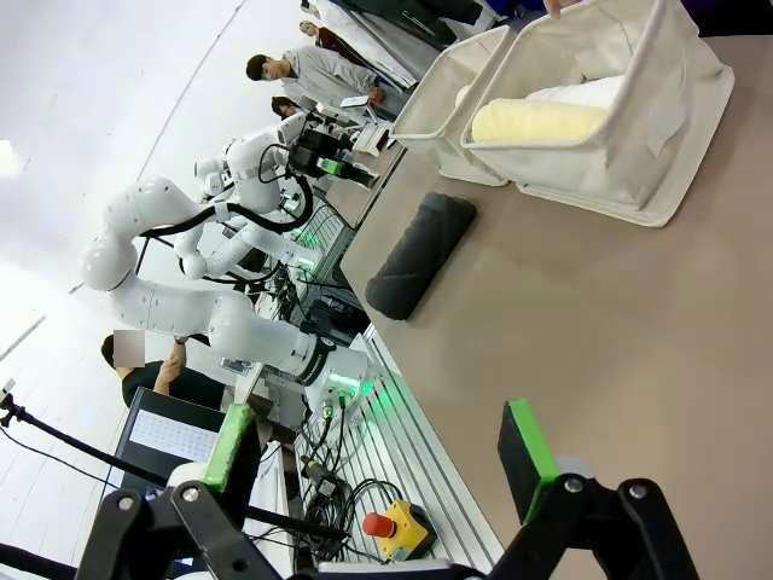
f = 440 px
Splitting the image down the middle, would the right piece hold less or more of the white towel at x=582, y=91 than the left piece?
more
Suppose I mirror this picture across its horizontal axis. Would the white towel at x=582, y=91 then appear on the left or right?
right
